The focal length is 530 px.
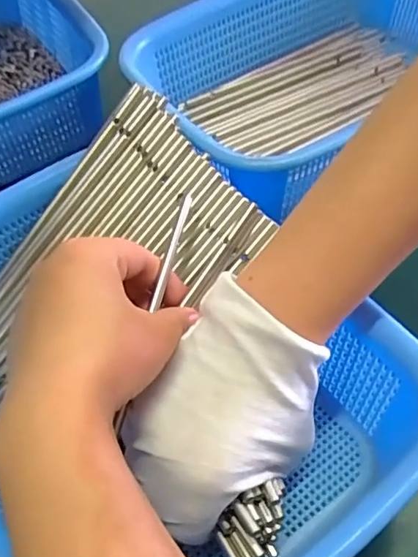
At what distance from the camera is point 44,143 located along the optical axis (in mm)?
448

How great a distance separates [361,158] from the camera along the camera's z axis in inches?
9.01

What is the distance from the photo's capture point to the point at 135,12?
0.80m

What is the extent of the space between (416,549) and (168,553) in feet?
0.54

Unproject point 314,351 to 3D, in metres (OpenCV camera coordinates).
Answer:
(0.046, 0.034, 0.230)

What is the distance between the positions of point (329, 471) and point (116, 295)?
6.03 inches

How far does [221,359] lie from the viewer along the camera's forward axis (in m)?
0.24

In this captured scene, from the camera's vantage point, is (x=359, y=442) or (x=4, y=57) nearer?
(x=359, y=442)

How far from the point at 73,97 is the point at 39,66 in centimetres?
14.8

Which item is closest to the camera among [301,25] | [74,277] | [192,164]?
[74,277]

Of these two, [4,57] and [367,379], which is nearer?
[367,379]

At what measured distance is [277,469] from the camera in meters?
0.24

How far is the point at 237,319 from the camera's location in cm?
23.4

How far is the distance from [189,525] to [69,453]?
0.09 metres

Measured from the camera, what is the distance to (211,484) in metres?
0.22

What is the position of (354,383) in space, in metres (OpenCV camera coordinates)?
(0.080, 0.059, 0.285)

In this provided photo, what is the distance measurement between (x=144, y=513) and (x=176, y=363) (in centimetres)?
8.9

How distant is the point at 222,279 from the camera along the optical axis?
0.25 meters

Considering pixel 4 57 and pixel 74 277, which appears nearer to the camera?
pixel 74 277

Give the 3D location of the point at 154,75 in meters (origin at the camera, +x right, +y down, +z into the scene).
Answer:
(-0.045, -0.156, 0.464)

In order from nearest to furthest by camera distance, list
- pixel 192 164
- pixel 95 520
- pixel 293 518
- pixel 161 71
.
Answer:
1. pixel 95 520
2. pixel 293 518
3. pixel 192 164
4. pixel 161 71

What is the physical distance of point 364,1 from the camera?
534 millimetres

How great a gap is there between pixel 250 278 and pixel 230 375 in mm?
44
